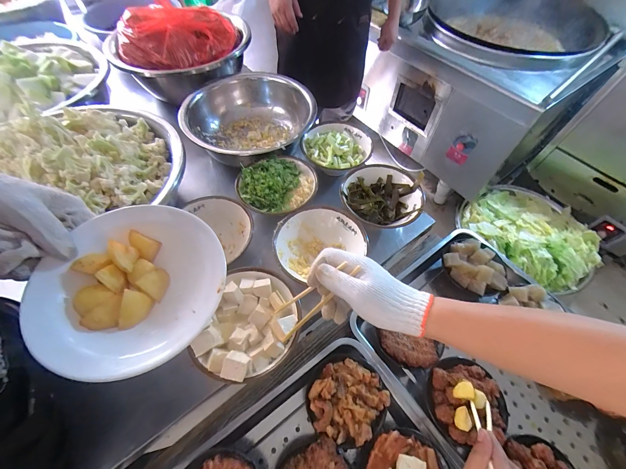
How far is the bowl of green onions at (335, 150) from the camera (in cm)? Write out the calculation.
Opposite edges: (301, 148), (372, 148)
Actual span ≈ 18.8 cm
Apparent span = 372 − 301 = 71 px
Focal length ≈ 270 px
Depth = focal length × actual span ÷ apparent span = 270 × 18.8 ÷ 71 = 71.5 cm
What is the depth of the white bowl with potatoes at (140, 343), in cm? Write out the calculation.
Opposite edges: (23, 293), (222, 293)
Actual span ≈ 20.3 cm
Apparent span = 222 − 23 = 199 px
Depth = focal length × actual span ÷ apparent span = 270 × 20.3 ÷ 199 = 27.5 cm
